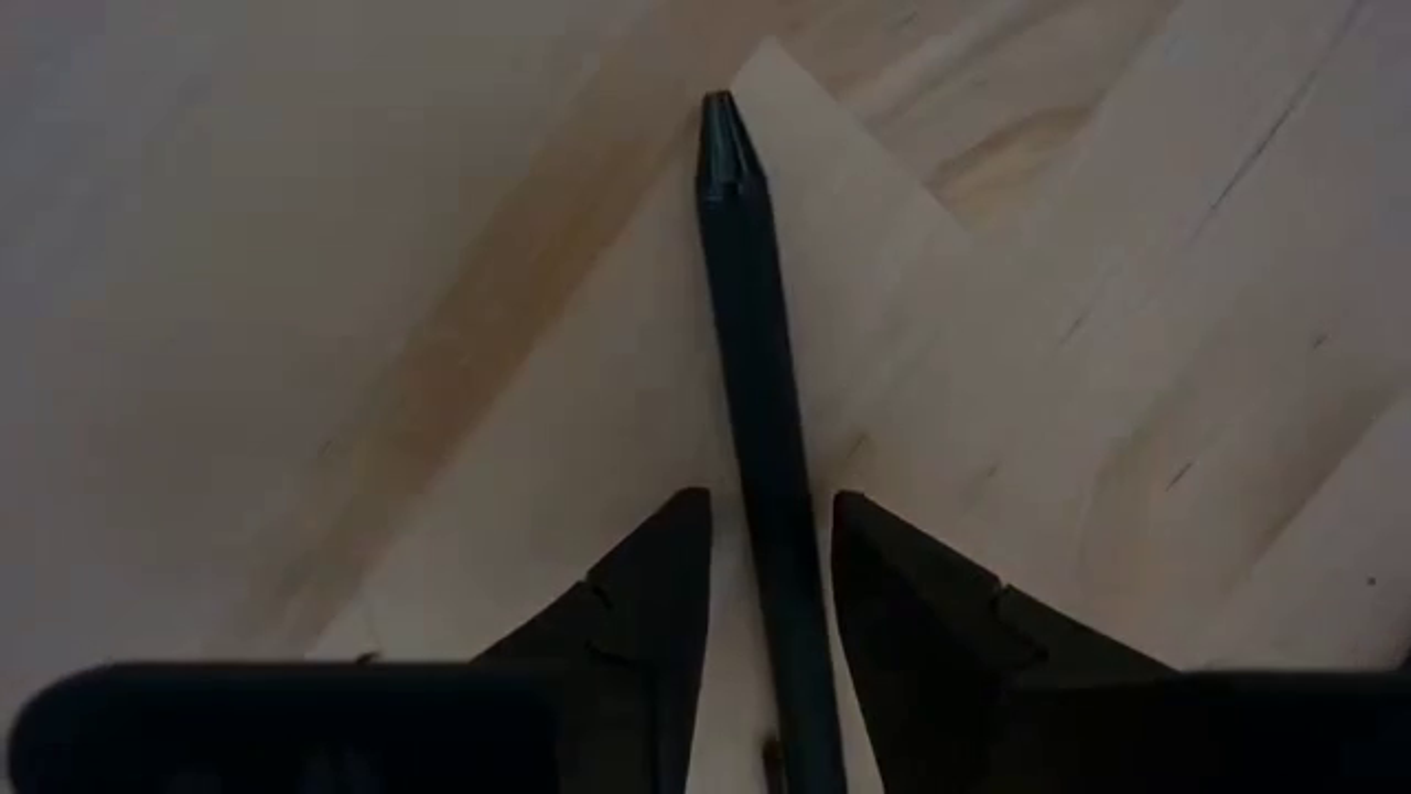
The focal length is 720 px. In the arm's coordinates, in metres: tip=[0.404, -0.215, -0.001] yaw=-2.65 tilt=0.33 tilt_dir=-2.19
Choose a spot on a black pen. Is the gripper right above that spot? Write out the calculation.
Black pen: pixel (748, 331)
Where the gripper would land: (776, 527)
Offset right in the image ≈ -0.006 m
Offset up in the image ≈ 0.031 m
Image right, in the arm's axes = (cos(yaw), sin(yaw)) = (cos(-2.65), sin(-2.65)) = (-0.882, -0.472)
Image up, in the arm's axes = (-sin(yaw), cos(yaw)) = (0.472, -0.882)
Move = offset right · image right + offset up · image up = -0.006 · (-0.882, -0.472) + 0.031 · (0.472, -0.882) = (0.020, -0.025) m
Goal = tip + move = (0.404, -0.215) + (0.020, -0.025) = (0.424, -0.240) m
Distance to move = √(0.020² + (-0.025)²) = 0.032 m
Lined up (within 0.02 m)? 0.032 ≥ 0.02, so no
